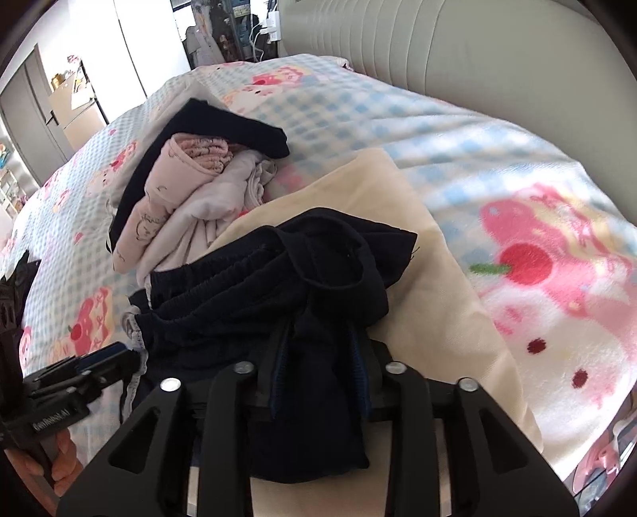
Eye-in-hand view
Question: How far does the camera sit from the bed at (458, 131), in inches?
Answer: 7.0 inches

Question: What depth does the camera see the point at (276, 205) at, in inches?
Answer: 6.1 inches

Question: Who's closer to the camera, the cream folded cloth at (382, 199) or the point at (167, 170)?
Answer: the cream folded cloth at (382, 199)

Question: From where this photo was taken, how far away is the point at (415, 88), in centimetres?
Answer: 32.9 centimetres

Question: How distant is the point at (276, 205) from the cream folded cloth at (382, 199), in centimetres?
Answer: 6.7 centimetres

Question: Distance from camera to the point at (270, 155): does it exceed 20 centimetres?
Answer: yep

